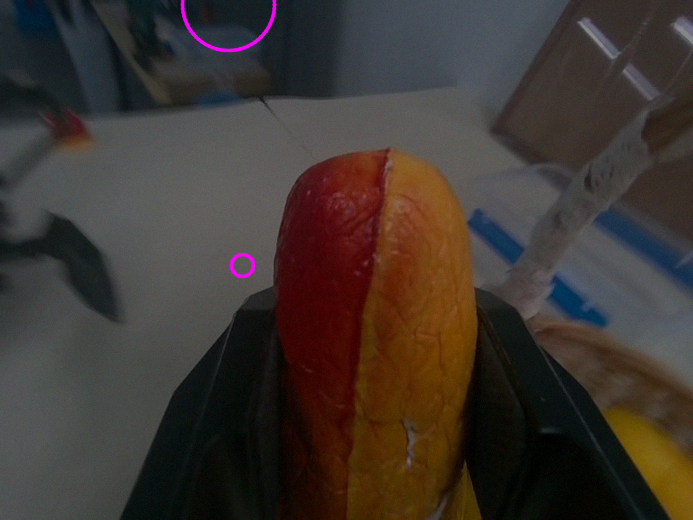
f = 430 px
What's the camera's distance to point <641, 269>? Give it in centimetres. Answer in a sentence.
The distance from the camera to point <641, 269> is 43.5cm.
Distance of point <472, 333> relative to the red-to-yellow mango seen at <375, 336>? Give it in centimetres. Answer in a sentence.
The actual distance between the red-to-yellow mango seen at <375, 336> and point <472, 333> is close to 1.9cm.
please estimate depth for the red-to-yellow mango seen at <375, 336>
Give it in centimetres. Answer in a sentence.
Relative to the camera, the red-to-yellow mango seen at <375, 336> sits at a depth of 6.0cm.
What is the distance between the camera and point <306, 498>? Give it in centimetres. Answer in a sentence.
Point <306, 498> is at a depth of 6.4cm.
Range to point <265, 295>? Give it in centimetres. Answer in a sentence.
The distance between the lens and point <265, 295> is 7.9cm.
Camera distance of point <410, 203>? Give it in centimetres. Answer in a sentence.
The depth of point <410, 203> is 6.4cm.
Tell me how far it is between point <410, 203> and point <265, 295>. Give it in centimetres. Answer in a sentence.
The 3D distance between point <410, 203> and point <265, 295> comes to 3.2cm.
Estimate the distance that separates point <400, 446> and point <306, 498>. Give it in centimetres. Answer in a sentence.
The distance of point <400, 446> from point <306, 498> is about 1.6cm.
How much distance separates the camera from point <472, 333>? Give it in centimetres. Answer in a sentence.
Relative to the camera, point <472, 333> sits at a depth of 6.9cm.
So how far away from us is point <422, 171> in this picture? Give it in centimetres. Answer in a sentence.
The depth at point <422, 171> is 6.9cm.
